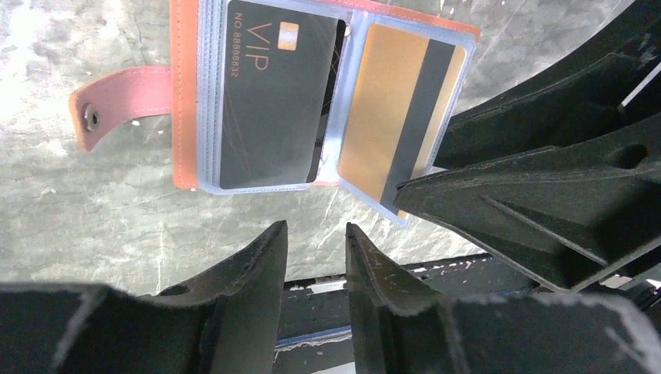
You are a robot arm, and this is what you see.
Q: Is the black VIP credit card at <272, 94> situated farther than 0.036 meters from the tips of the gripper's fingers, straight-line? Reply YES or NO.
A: YES.
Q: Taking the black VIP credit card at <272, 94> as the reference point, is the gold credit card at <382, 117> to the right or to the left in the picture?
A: Right.
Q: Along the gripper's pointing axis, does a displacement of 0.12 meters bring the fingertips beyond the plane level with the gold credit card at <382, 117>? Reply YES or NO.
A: YES.
